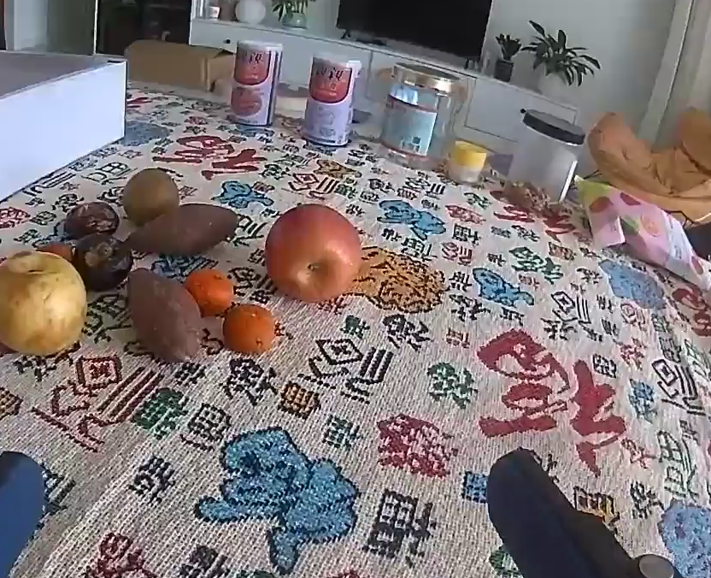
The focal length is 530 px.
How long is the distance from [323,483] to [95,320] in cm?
18.1

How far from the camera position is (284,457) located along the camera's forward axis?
0.256 metres

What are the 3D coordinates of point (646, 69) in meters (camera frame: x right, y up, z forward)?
(1.759, 1.260, 2.559)

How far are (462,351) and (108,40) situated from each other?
3.742 meters

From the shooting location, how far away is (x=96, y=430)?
0.783ft

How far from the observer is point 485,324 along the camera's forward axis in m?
0.398

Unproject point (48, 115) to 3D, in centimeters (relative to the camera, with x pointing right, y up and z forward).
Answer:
(-29.6, 17.6, 43.5)

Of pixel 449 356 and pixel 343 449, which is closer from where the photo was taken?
pixel 343 449

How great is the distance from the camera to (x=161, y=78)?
2.831m

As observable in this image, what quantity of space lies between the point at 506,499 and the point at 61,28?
5298 mm

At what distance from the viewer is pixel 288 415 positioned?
0.281m

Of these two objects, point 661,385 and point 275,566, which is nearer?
point 275,566

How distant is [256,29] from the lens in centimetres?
289.6

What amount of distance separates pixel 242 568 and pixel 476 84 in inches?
115.97

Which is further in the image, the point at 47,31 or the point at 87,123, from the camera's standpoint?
the point at 47,31

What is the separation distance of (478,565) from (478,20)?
119.81 inches

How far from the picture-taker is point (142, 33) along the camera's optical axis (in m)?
3.067

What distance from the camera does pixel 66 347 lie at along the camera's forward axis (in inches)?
10.57

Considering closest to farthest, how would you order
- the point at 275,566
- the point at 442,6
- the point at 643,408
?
the point at 275,566 → the point at 643,408 → the point at 442,6

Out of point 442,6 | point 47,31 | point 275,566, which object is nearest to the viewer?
point 275,566

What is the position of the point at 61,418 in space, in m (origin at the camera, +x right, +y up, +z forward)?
(-0.152, -0.069, 0.238)

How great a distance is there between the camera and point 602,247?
0.607 m

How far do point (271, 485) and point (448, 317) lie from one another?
0.671 ft
